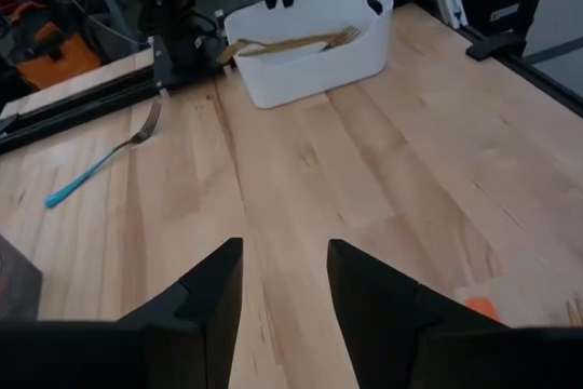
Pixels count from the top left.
Question: Approach-axis distance from fingertips to the blue handle at 57,198, please. Round it.
Answer: 0.33m or so.

Question: Approach-axis distance from fingertips to the blue-handled fork at 144,134, please. Round it.
Answer: 0.40m or so.

Question: Approach-axis distance from fingertips to the white bin at 285,76, please. Round it.
Answer: 0.36m or so.

Question: State the lateral offset of the blue-handled fork at 144,134 with respect to the gripper tips. Round it.
Answer: Maybe 0.18m left.

Question: Lateral offset direction of the blue handle at 57,198 relative to the TCP: left or right?
Answer: It's left for the blue handle at 57,198.

Question: vertical offset, wrist-cam image, gripper line to the white bin at 285,76
Round it.
Answer: Estimate: 0.05m up.

